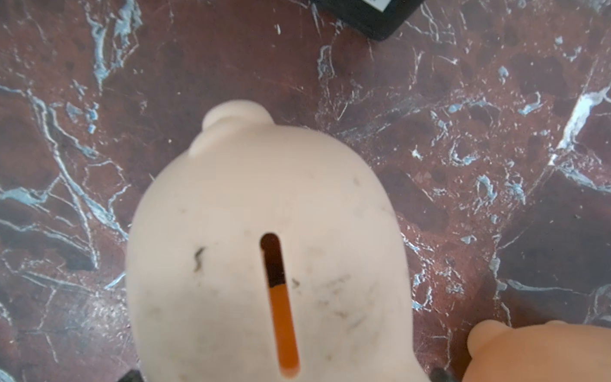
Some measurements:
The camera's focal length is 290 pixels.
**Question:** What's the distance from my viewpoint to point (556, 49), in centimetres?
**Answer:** 19.0 centimetres

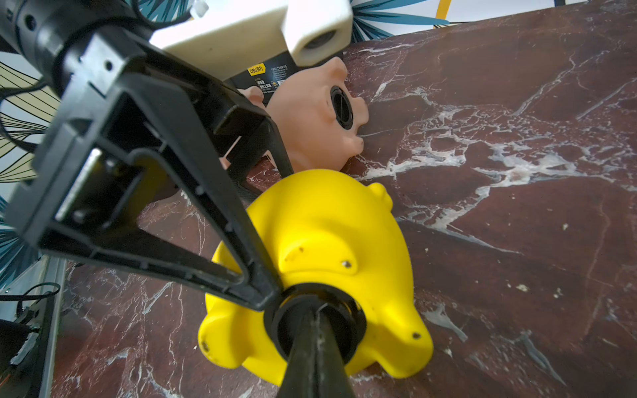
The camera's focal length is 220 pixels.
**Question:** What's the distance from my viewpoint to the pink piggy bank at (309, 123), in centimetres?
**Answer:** 20.5 centimetres

